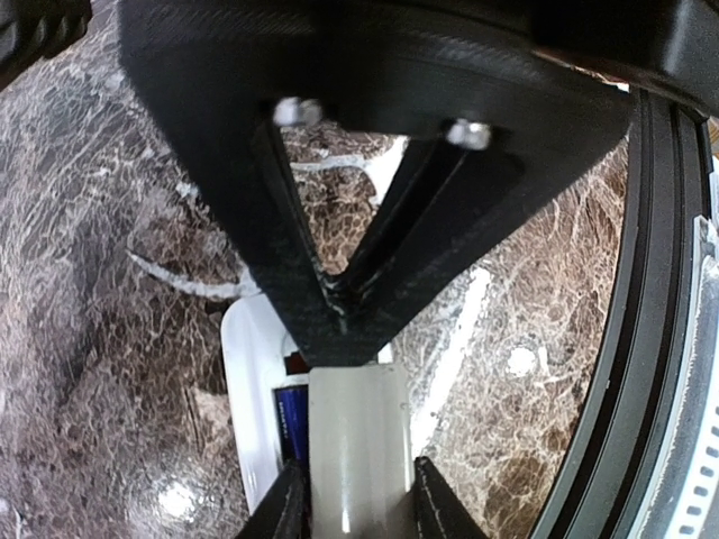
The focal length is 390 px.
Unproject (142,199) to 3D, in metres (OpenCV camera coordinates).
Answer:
(-0.078, -0.027, 0.129)

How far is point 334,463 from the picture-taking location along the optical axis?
8.4 centimetres

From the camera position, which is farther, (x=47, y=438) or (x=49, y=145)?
(x=49, y=145)

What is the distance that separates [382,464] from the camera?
0.084 metres

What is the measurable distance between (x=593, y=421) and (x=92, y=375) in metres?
0.191

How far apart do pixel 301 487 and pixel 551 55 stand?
9.8 centimetres

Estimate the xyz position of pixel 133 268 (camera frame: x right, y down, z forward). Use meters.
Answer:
(-0.077, -0.001, 0.123)

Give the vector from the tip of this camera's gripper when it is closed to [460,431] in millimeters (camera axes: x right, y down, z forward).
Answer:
(35, 1, 29)

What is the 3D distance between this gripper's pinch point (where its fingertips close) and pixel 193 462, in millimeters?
57

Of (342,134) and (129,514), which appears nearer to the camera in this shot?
(129,514)

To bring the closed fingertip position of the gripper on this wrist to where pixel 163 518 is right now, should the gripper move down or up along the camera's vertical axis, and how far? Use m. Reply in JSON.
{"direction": "down", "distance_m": 0.030}

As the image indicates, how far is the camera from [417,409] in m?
0.122

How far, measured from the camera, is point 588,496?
4.63 inches

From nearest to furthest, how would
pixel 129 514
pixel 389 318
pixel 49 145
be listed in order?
pixel 389 318, pixel 129 514, pixel 49 145

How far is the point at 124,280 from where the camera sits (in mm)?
121

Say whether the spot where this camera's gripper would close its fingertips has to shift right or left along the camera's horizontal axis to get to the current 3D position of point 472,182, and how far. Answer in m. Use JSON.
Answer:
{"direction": "right", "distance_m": 0.017}

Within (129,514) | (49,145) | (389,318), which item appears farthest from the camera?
(49,145)

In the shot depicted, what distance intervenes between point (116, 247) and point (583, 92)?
5.66 inches

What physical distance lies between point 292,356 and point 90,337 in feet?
0.255

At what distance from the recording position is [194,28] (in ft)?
0.099

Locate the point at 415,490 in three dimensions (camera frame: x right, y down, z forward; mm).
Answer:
(16, 53, 82)

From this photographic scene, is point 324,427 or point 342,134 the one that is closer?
point 324,427

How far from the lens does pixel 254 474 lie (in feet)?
0.308

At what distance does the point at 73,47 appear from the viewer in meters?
0.146

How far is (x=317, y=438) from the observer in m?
0.087

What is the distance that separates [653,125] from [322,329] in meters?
0.240

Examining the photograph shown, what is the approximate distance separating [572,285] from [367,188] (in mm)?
92
